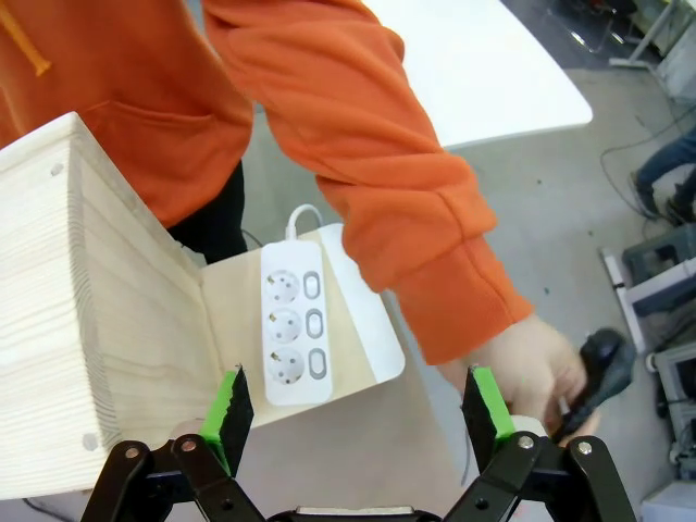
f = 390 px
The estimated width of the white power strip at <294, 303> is 69 mm.
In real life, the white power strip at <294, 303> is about 175 mm long.
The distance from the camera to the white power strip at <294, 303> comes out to 414 mm.
